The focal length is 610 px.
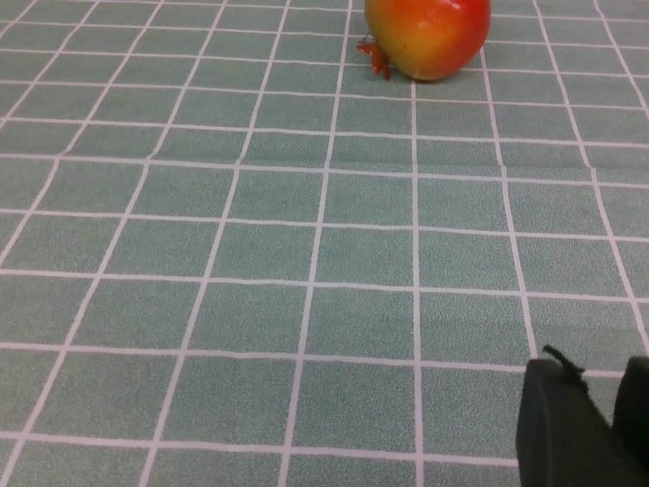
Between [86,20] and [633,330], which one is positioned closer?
[633,330]

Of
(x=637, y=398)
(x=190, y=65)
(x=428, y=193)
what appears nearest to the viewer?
(x=637, y=398)

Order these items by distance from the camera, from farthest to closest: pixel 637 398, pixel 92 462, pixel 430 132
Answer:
pixel 430 132
pixel 92 462
pixel 637 398

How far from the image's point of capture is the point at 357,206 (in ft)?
1.055

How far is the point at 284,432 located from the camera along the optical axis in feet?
0.762

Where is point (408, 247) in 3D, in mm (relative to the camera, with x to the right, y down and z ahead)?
(42, 2, 300)

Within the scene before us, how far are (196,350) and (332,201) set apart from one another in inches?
4.36

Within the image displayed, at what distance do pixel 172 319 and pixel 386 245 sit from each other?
0.350 feet

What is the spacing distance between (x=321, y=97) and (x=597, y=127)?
0.174 m

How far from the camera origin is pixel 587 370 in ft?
0.820

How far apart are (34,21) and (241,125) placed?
213 mm

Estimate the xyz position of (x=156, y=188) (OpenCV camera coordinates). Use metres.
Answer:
(-0.090, -0.029, 0.333)

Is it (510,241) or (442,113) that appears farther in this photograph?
(442,113)

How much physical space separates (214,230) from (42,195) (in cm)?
9.7

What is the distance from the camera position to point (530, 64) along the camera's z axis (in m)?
0.426

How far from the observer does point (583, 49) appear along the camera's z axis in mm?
440

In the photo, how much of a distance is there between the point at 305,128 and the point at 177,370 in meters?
0.178

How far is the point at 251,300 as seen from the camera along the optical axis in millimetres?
278

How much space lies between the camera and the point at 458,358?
0.255 metres

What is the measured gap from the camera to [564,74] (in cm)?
41.6

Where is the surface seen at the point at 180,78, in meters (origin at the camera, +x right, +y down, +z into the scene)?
(-0.095, -0.110, 0.413)

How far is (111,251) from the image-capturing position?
300 mm

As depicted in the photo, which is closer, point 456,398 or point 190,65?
point 456,398
